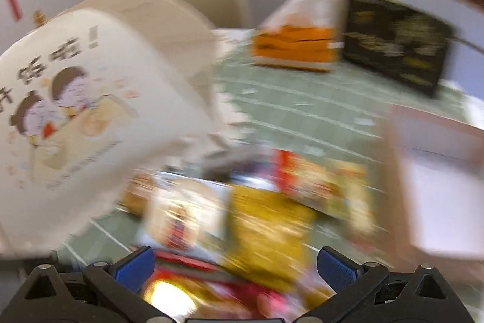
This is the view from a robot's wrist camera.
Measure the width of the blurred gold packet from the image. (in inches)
3.0 inches
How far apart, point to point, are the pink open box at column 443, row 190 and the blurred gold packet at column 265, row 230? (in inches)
9.6 inches
